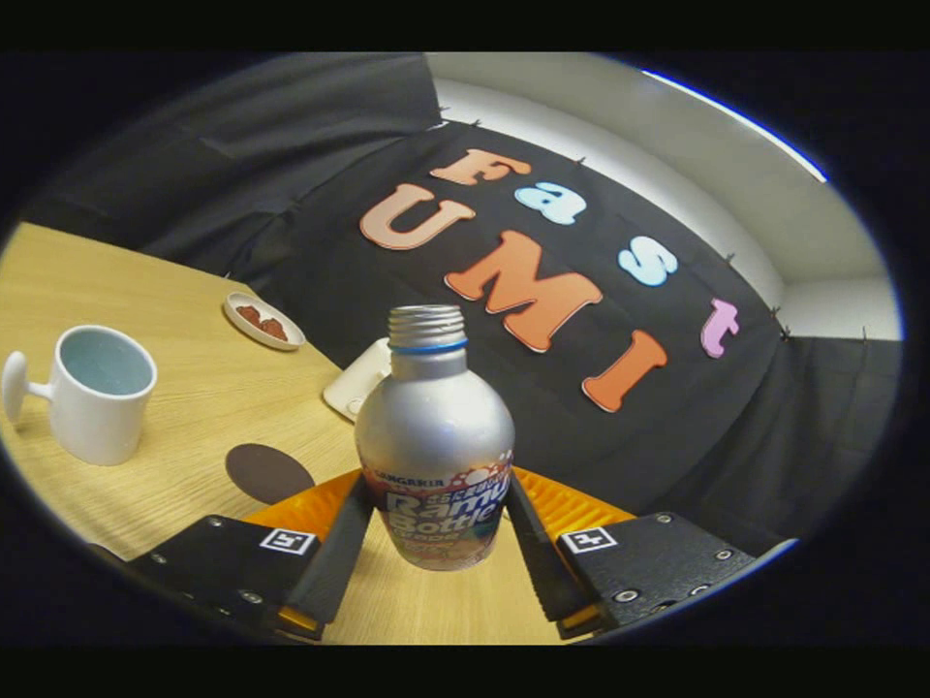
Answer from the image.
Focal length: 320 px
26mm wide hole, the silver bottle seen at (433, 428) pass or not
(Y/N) N
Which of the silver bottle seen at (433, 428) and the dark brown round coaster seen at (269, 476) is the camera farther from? The dark brown round coaster
